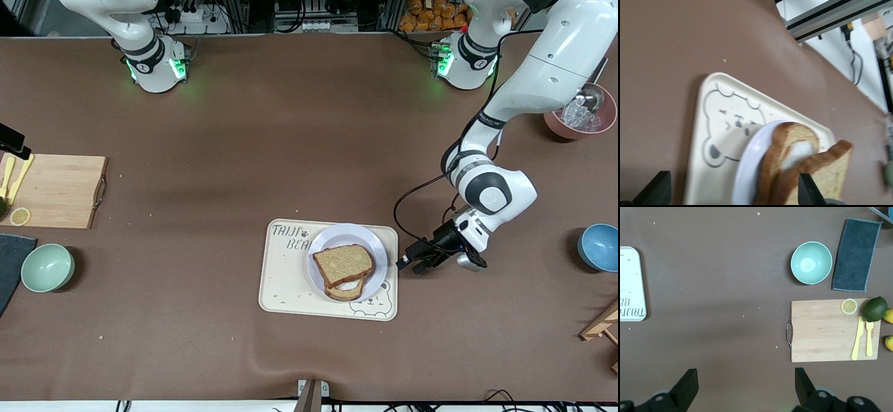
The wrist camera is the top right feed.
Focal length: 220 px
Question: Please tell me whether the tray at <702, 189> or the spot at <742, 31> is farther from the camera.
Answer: That would be the spot at <742, 31>.

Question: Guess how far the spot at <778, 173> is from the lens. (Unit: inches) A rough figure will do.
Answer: 10 in, roughly.

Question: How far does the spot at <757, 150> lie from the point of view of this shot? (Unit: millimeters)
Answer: About 257 mm from the camera.

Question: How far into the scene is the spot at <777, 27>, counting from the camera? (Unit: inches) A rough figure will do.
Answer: I'd say 17 in.

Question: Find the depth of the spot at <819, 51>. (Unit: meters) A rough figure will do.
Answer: Approximately 0.61 m.

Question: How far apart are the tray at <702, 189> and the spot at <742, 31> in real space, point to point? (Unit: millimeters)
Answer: The distance is about 237 mm.

